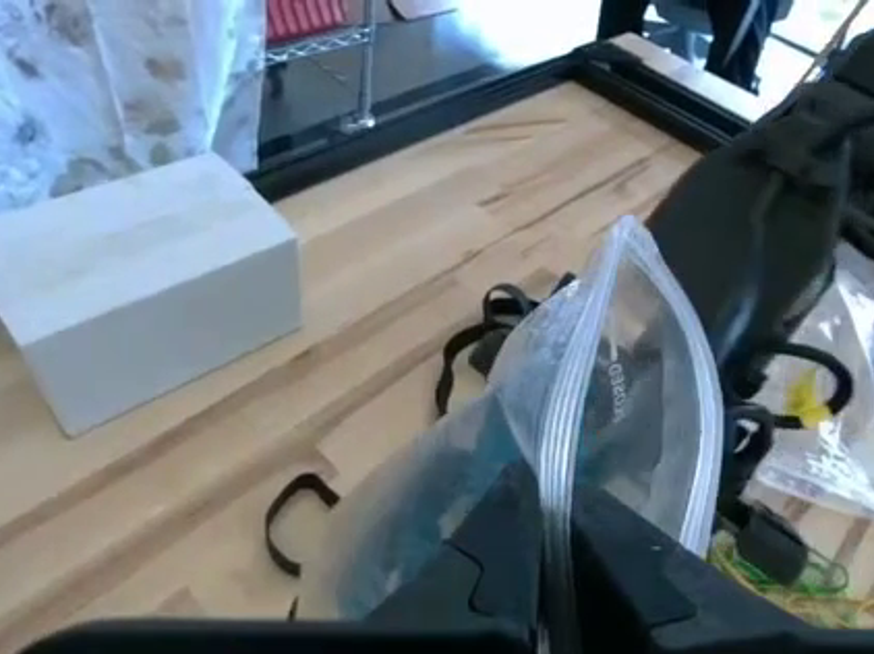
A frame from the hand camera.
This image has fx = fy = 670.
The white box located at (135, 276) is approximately 0.156m in width.
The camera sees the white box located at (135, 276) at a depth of 0.357m.
